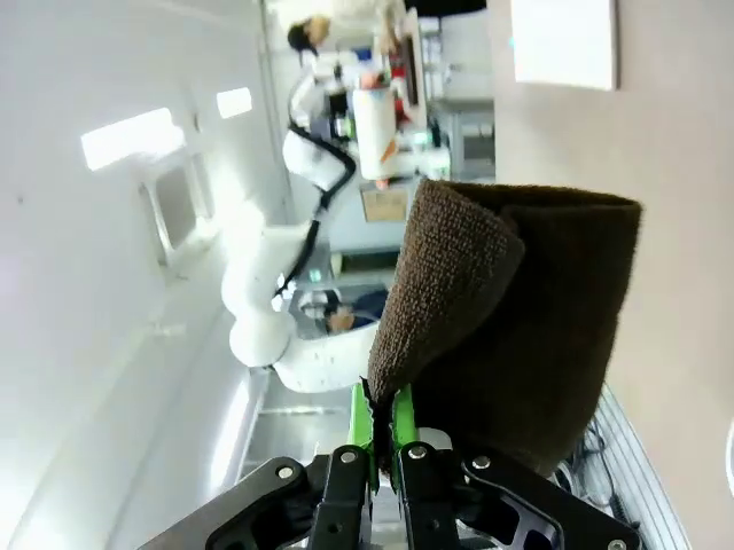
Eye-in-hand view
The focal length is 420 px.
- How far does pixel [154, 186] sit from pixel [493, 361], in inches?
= 113.2
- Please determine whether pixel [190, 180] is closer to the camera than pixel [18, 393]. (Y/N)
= N
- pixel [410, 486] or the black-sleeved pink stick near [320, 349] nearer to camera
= no black-sleeved pink stick in view
